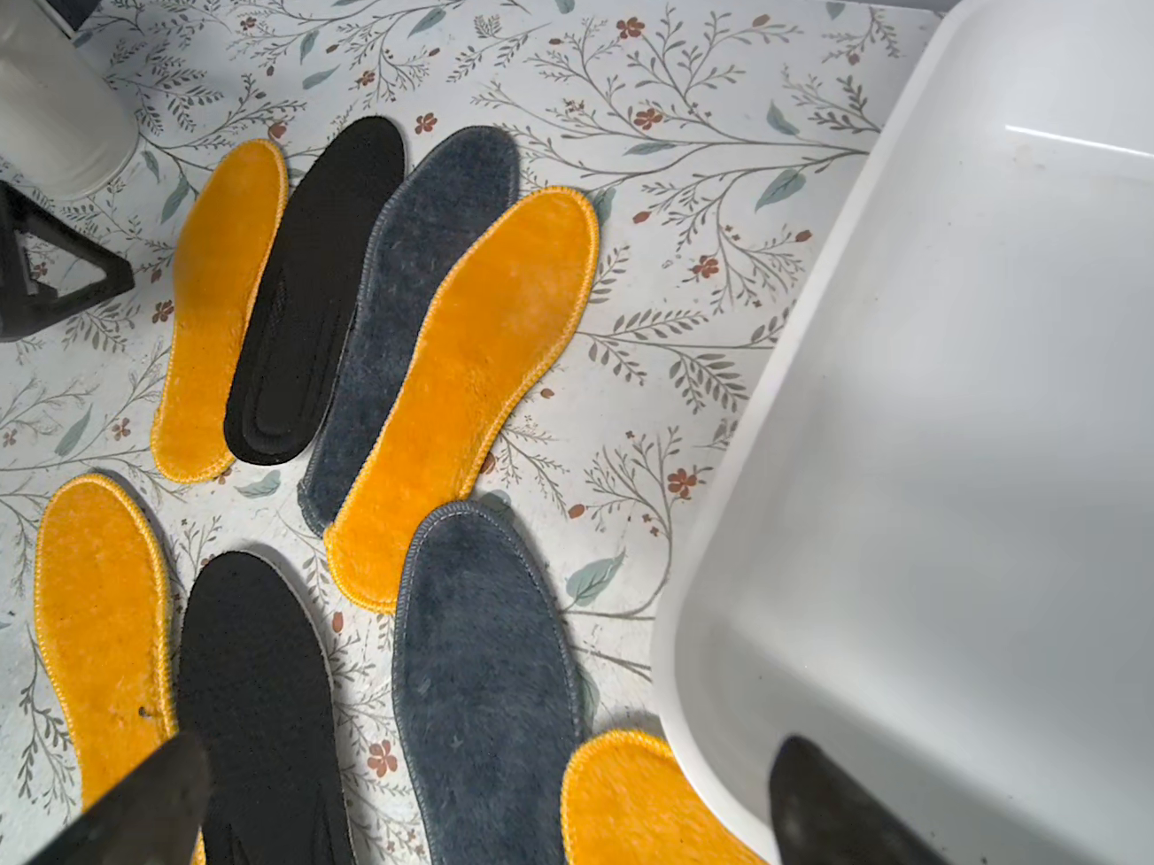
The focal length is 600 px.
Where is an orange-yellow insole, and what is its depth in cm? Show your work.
Location: (510, 299)
Opposite edges: (333, 575), (581, 195)
Apparent size = sqrt((581 - 333)^2 + (575 - 195)^2) = 454 px
Physical size ≈ 23.5 cm
Distance = focal length * physical size / apparent size = 600 * 23.5 / 454 = 31.1 cm
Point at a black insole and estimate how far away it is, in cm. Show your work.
Location: (309, 284)
Opposite edges: (254, 463), (368, 117)
Apparent size = sqrt((368 - 254)^2 + (463 - 117)^2) = 364 px
Physical size ≈ 23.5 cm
Distance = focal length * physical size / apparent size = 600 * 23.5 / 364 = 38.7 cm
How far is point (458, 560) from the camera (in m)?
0.28
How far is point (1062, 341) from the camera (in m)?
0.26
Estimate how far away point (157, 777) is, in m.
0.08
